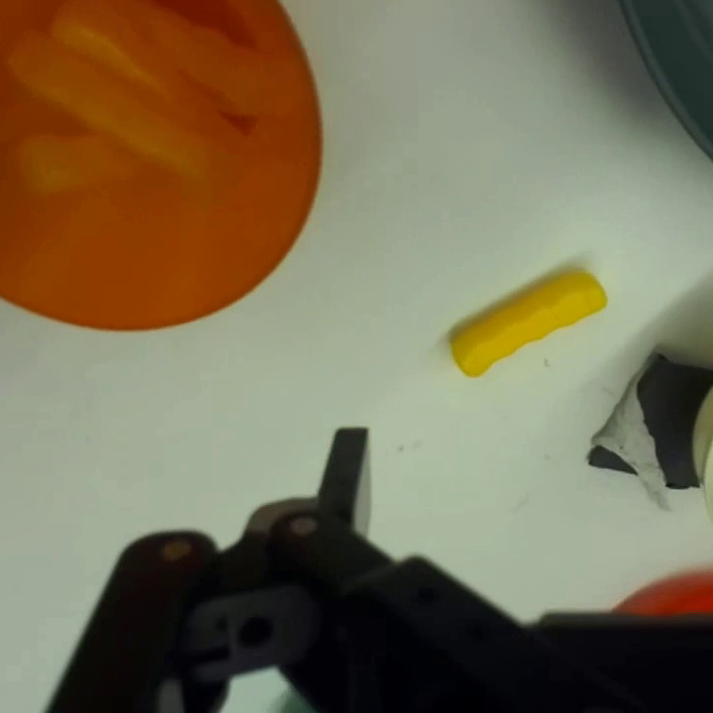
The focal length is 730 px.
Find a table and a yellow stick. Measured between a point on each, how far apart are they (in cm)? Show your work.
Table: pixel (31, 446), depth ≈ 24.7 cm
Yellow stick: pixel (530, 324), depth ≈ 24.1 cm
Difference in the image plane ≈ 17.3 cm
Depth difference = 24.7 - 24.1 = 0.6 cm
Distance = sqrt(difference in the image plane^2 + depth difference^2) = sqrt(17.3^2 + 0.6^2) = 17.3 cm
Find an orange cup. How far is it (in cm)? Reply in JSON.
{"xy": [120, 281], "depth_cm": 15.2}
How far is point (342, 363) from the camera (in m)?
0.247
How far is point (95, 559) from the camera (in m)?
0.275
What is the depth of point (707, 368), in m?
0.269
